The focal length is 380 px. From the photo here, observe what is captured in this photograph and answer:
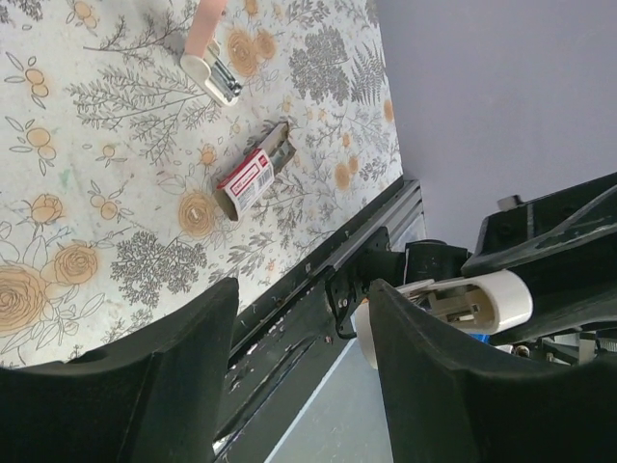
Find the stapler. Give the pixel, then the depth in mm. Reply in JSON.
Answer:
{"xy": [207, 68], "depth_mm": 305}

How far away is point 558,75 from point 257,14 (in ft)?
1.641

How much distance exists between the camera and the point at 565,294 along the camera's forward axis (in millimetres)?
160

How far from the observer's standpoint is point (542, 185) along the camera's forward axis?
0.681 metres

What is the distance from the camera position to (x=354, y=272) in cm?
54.4

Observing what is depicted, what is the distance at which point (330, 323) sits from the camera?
504mm

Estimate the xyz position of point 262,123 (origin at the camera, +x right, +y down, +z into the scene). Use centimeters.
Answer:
(-5.1, -12.0, 39.8)

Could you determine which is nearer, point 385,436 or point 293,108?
point 293,108

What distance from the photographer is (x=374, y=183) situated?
2.050ft

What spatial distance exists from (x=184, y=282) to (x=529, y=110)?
633mm

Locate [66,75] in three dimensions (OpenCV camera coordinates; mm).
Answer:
(-159, -105, 241)

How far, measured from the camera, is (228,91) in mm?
340

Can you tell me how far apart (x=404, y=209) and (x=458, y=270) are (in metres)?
0.275

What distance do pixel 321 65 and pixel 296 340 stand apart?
0.354 meters

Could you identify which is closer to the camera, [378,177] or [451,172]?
[378,177]

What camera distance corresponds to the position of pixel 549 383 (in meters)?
0.042

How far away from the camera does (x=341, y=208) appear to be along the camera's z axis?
53.5cm

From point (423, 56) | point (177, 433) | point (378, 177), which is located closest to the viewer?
point (177, 433)
